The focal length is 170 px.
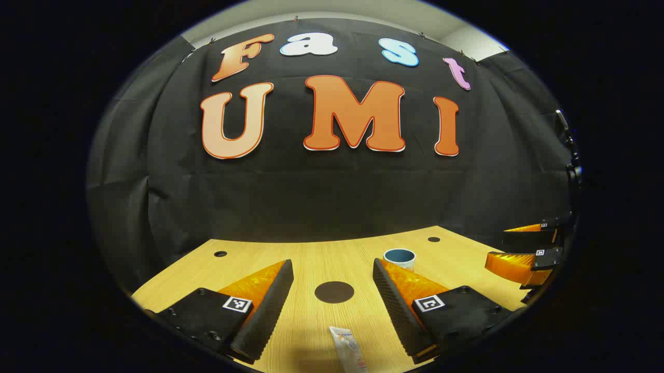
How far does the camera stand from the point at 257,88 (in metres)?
0.394

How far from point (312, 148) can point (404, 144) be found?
323mm

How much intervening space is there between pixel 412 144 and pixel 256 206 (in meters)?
0.619

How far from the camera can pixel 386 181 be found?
1.900 feet

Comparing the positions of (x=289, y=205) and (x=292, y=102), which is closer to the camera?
(x=292, y=102)

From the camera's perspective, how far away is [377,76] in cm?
44.0

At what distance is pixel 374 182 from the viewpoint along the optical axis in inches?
22.54

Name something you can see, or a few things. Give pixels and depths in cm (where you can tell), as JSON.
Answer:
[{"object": "wooden desktop", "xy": [456, 258], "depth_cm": 35.7}, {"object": "toothpaste", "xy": [349, 348]}, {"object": "cup", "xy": [399, 257], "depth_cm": 33.0}, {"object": "dark round coaster", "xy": [334, 291], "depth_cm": 30.4}]

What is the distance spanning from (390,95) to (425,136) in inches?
8.85

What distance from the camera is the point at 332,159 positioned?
52.4 cm

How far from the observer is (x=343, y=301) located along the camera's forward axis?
270 millimetres

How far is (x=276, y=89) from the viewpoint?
414 millimetres

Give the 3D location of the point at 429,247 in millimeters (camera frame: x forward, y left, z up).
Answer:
(466, -331, -222)

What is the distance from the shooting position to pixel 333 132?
0.495 meters

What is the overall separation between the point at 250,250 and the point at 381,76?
2.696 feet

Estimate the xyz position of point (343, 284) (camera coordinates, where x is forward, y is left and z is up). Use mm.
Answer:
(330, -27, -249)

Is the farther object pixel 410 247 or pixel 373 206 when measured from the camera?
pixel 373 206

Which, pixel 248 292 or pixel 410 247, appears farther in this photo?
pixel 410 247
